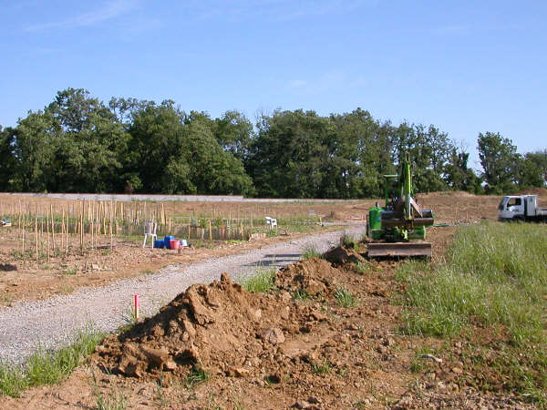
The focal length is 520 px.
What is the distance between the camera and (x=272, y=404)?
16.9ft

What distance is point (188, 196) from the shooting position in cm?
5797

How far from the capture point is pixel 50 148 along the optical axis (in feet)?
196

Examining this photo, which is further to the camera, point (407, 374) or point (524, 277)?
point (524, 277)

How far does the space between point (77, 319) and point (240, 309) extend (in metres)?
3.18

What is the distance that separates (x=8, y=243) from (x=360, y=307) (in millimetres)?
15984

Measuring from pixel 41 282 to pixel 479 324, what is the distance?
31.0 feet

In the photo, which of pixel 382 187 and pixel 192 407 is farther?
pixel 382 187

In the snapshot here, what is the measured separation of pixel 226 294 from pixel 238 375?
166 cm

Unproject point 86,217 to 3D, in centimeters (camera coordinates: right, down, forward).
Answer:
(-1046, 69, 2912)

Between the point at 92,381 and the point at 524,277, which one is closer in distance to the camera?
the point at 92,381

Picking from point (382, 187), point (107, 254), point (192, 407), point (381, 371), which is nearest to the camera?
point (192, 407)

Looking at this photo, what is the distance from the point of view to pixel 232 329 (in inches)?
264

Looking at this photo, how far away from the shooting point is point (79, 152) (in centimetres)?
6016

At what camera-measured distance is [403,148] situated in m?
74.1

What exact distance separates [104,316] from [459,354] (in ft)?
18.4

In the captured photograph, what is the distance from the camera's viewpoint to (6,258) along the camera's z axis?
53.0 ft

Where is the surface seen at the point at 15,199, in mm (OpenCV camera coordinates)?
(-20157, -392, 40844)

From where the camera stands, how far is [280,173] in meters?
68.5

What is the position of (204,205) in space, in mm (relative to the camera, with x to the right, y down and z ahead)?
(-6846, 45, 51906)

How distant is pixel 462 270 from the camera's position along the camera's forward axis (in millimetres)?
10680

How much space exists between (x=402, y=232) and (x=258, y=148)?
203 ft

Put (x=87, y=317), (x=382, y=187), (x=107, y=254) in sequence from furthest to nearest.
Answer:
(x=382, y=187)
(x=107, y=254)
(x=87, y=317)
